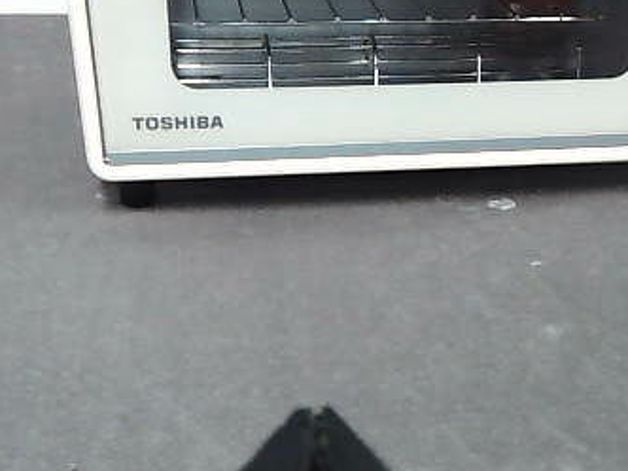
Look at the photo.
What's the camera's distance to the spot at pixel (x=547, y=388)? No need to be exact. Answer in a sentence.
Measured from the camera, the spot at pixel (x=547, y=388) is 33 centimetres away.
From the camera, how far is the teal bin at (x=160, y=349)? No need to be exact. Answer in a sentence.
I can't answer that: there isn't a teal bin in the photo.
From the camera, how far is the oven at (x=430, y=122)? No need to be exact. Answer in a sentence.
Looking through the camera, the oven at (x=430, y=122) is about 42 centimetres away.
